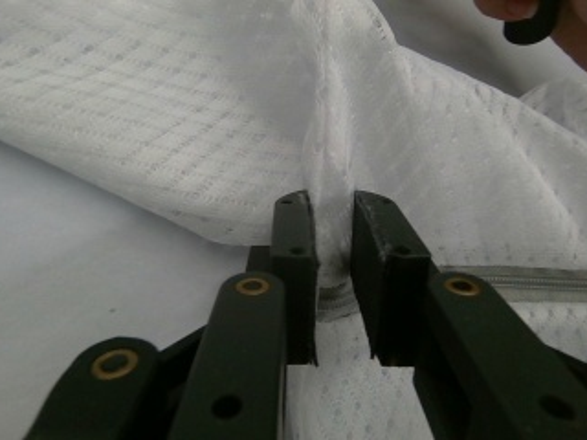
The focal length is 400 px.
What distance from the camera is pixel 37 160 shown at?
105 mm

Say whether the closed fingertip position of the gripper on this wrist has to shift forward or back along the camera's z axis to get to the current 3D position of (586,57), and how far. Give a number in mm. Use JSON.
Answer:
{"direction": "forward", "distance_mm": 86}

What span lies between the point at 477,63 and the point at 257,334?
229mm

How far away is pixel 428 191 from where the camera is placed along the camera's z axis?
141mm

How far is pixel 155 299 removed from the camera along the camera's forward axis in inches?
4.11

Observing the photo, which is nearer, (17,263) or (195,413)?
(195,413)

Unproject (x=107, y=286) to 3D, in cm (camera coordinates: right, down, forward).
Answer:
(-4.7, 1.7, 10.0)

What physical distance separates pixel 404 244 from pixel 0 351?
3.53 inches

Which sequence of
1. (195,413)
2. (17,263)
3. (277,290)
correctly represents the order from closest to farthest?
1. (195,413)
2. (277,290)
3. (17,263)

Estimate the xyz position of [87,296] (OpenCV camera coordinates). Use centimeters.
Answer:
(-5.1, 1.9, 9.8)

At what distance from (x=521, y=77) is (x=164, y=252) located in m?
0.241

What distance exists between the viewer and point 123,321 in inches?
3.92

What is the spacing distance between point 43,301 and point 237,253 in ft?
0.154

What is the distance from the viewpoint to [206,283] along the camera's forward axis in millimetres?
106

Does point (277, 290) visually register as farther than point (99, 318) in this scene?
No

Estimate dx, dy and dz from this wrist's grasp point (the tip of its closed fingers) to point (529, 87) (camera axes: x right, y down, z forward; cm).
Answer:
(13.6, -8.4, 13.2)

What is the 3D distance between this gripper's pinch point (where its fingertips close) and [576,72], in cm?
27.6

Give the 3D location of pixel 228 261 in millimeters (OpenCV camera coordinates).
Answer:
(-16, 10, 100)

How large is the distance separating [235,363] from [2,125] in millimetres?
94

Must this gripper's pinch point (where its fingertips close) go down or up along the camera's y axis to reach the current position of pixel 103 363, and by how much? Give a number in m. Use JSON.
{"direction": "down", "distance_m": 0.019}

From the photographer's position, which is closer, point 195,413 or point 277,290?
point 195,413

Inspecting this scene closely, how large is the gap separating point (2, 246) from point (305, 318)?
0.242ft

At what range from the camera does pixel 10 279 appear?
0.092 meters

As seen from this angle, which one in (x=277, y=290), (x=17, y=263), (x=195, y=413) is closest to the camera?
(x=195, y=413)

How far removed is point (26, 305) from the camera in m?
0.091

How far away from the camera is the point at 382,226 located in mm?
84

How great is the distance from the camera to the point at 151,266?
107 mm
